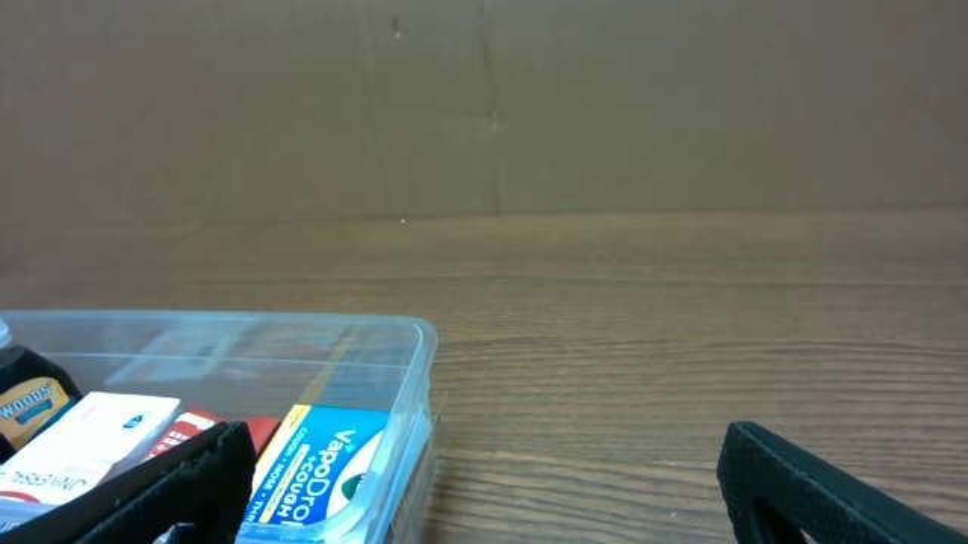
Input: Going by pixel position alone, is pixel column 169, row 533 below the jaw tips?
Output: Yes.
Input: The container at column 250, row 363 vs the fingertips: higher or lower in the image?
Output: The container at column 250, row 363 is higher in the image.
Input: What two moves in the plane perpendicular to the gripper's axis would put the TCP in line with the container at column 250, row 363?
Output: The gripper should go 148mm left and 113mm down.
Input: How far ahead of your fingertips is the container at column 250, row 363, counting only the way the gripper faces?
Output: Estimated 186mm.
